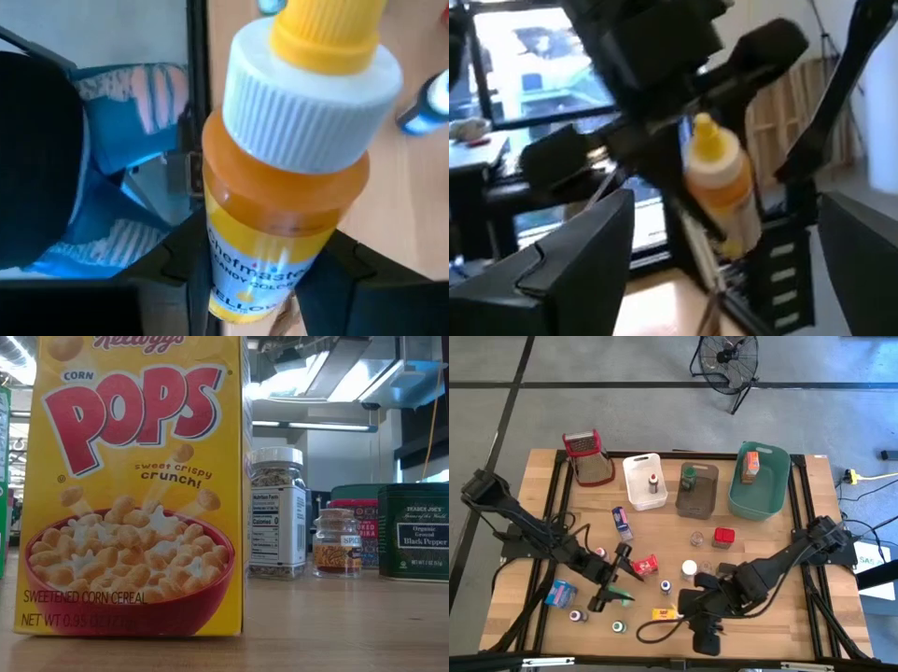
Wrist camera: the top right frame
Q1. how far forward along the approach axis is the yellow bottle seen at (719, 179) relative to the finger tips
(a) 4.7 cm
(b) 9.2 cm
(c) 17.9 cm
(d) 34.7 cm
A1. (b)

